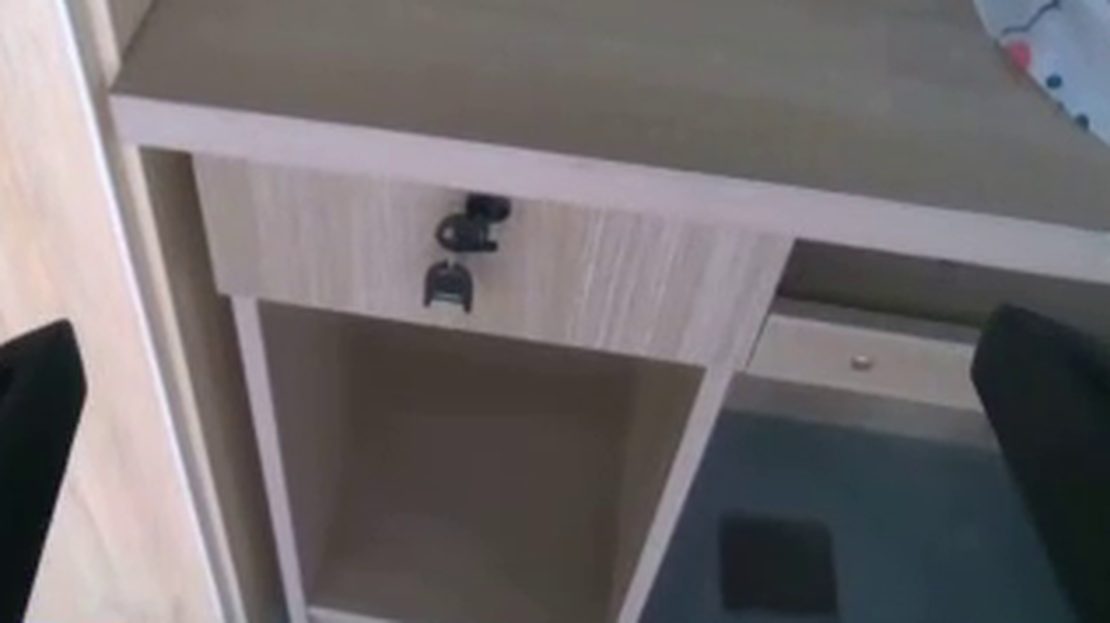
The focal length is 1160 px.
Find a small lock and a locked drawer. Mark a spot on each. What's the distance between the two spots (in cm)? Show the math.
Small lock: pixel (453, 288), depth ≈ 58.6 cm
Locked drawer: pixel (562, 274), depth ≈ 59.6 cm
Offset in the image plane ≈ 5.7 cm
Depth offset = 59.6 - 58.6 = 1.0 cm
Distance = √(offset in the image plane² + depth offset²) = √(5.7² + 1.0²) = 5.8 cm
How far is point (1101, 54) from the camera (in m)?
0.521
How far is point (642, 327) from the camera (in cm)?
61.9
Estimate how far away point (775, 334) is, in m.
0.607
